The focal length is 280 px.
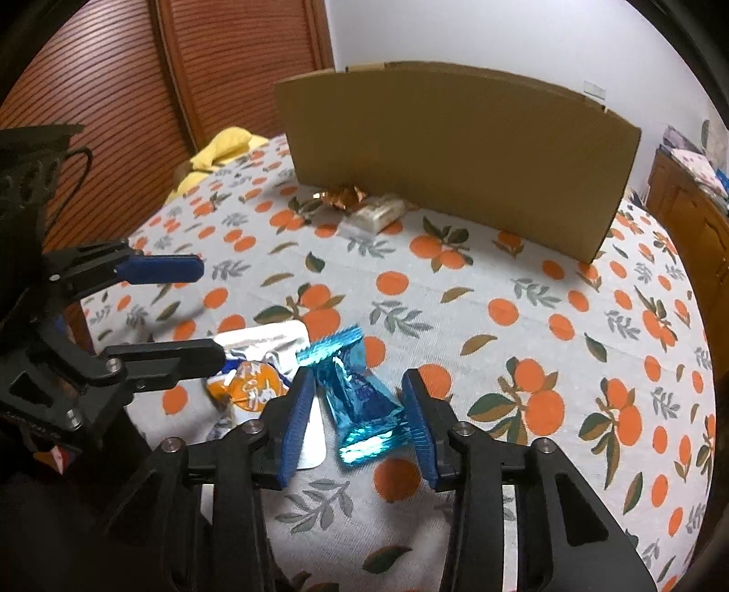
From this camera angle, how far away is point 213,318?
0.176 metres

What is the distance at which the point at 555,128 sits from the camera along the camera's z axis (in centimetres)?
11.8

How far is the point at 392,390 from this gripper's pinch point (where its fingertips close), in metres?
0.018

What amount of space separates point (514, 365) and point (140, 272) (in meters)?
0.224

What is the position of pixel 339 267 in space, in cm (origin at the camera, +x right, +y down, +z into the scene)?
(-1.2, -2.3, 19.4)

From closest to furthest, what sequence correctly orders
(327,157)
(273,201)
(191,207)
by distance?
(327,157) → (273,201) → (191,207)

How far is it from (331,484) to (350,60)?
7.989 ft

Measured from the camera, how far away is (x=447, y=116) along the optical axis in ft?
0.512

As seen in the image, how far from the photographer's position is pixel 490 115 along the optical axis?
0.457 ft

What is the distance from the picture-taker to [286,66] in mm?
797

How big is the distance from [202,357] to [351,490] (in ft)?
0.280

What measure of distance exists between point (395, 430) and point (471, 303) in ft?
0.301

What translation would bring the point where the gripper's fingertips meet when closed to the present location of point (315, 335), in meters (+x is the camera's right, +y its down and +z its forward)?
(-0.025, -0.017, 0.030)

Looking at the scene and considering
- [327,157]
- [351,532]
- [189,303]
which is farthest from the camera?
[327,157]

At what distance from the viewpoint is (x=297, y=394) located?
0.315 feet

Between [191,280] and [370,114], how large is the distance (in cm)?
18.0

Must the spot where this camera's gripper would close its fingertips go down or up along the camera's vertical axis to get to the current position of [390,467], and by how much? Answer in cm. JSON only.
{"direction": "down", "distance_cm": 3.7}

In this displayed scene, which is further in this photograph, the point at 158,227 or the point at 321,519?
the point at 158,227

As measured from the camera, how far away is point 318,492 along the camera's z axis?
10.4 centimetres

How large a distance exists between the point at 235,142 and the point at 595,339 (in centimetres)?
77.8

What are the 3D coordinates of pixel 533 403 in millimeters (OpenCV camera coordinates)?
(90, 52, 116)

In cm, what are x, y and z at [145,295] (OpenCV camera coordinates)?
(-19.5, -0.6, 20.4)

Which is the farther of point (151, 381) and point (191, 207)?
point (191, 207)

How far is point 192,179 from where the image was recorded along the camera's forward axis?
1.642ft

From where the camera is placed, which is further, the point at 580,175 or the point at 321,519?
the point at 580,175

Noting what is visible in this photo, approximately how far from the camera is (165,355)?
0.089m

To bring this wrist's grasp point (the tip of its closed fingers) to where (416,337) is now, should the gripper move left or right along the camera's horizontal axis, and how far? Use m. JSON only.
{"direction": "right", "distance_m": 0.031}
